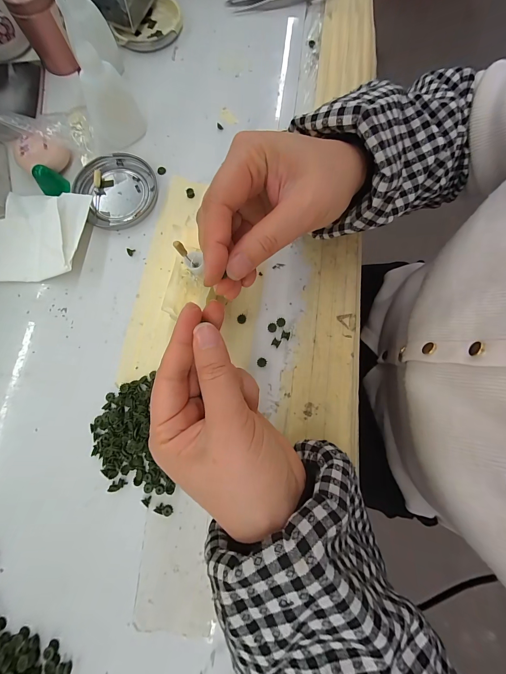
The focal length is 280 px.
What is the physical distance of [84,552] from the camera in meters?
0.224

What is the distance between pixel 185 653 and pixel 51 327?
259 millimetres

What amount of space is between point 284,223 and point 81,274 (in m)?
0.197

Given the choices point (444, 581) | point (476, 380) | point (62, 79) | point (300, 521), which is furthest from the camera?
point (444, 581)

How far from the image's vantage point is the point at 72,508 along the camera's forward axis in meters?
0.225

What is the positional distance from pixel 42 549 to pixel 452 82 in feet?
1.667

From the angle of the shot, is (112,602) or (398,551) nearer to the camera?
(112,602)

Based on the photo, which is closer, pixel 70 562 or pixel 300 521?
pixel 300 521

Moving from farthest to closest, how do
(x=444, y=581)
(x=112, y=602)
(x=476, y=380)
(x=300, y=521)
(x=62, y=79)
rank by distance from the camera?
(x=444, y=581)
(x=62, y=79)
(x=112, y=602)
(x=476, y=380)
(x=300, y=521)

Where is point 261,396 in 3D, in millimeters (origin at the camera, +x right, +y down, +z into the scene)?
(5, 44, 241)

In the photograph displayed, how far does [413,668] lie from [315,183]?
0.822 feet

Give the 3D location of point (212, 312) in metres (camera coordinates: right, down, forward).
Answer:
(-0.026, -0.018, 0.172)

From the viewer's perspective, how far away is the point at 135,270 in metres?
0.247

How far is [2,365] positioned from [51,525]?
133 mm

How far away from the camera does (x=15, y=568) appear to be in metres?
0.220

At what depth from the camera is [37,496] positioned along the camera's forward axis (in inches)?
8.79

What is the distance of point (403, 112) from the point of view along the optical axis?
19.0 centimetres

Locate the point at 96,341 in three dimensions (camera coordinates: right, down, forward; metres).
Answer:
(-0.137, 0.000, 0.239)

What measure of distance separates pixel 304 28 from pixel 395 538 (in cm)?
66.0

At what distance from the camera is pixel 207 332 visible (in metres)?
0.160

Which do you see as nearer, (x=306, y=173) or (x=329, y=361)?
(x=306, y=173)

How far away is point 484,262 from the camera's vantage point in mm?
203

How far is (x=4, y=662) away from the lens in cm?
20.5
